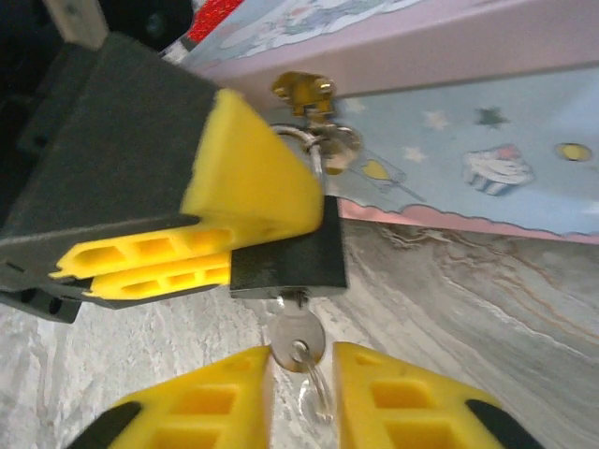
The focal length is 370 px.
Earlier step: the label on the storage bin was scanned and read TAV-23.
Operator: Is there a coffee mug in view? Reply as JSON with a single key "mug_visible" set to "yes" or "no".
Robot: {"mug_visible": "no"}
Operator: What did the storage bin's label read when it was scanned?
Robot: It read TAV-23.
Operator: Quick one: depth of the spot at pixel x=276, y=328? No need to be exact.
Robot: 10 cm
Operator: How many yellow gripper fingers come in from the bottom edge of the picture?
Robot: Two yellow gripper fingers come in from the bottom edge.
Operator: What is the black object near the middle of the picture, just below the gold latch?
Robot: It is a padlock.
